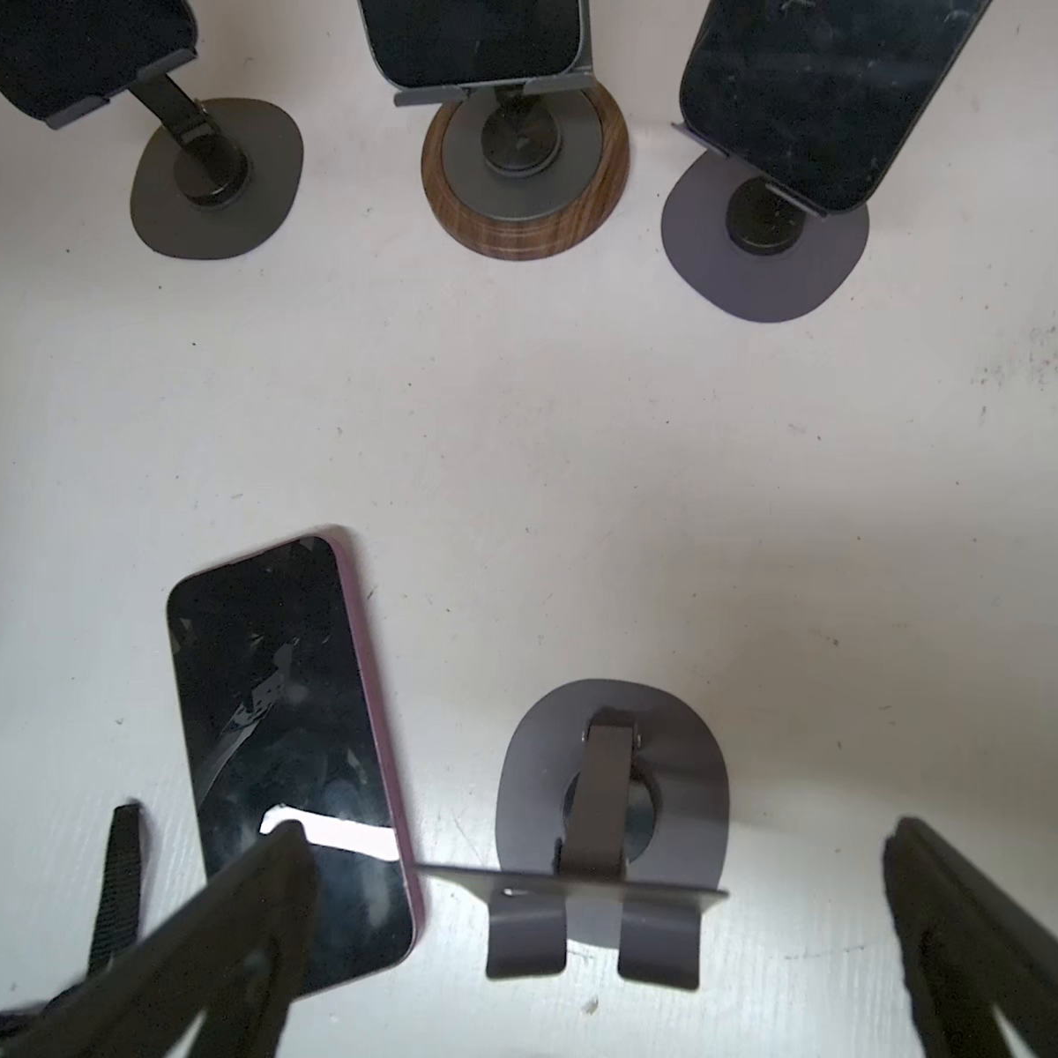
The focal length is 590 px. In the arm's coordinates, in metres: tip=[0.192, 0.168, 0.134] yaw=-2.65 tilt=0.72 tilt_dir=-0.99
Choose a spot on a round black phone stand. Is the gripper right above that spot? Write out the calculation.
Round black phone stand: at (767, 258)
Going straight down, the gripper lands at: (622, 764)
Error right in the picture ≈ 0.063 m
Error up in the picture ≈ 0.191 m
Picture right, in the arm's axes = (cos(yaw), sin(yaw)) = (cos(-2.65), sin(-2.65)) = (-0.882, -0.472)
Picture up, in the arm's axes = (-sin(yaw), cos(yaw)) = (0.472, -0.882)
Move = error right · picture right + error up · picture up = 0.063 · (-0.882, -0.472) + 0.191 · (0.472, -0.882) = (0.035, -0.198) m
New position = tip + move = (0.192, 0.168) + (0.035, -0.198) = (0.227, -0.030) m
Distance to move = √(0.035² + (-0.198)²) = 0.201 m
Lined up (within 0.02 m)? 0.201 ≥ 0.02, so no
